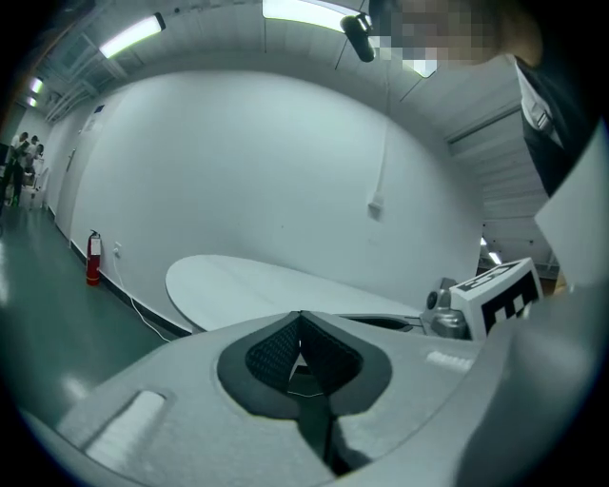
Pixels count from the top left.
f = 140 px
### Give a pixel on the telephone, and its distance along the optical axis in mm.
I can't tell, because I don't see any telephone.

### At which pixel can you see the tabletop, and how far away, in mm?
(x=277, y=282), 511 mm

